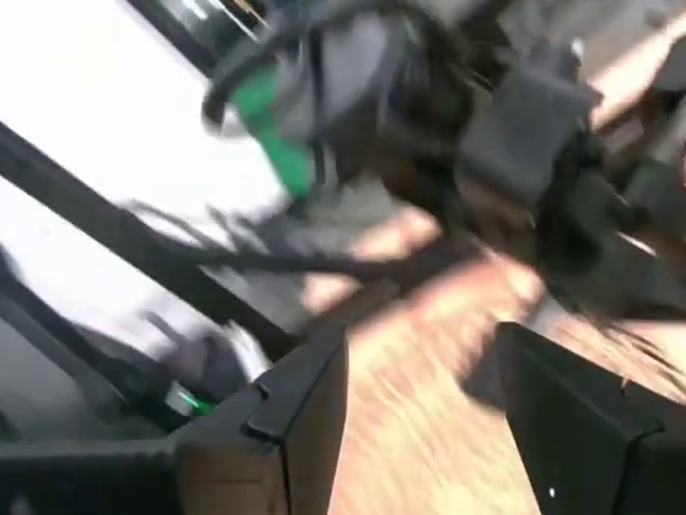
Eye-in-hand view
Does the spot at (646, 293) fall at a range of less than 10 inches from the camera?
Yes
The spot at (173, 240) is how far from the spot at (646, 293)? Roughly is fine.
About 20 inches
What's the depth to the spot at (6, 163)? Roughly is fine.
About 20 inches
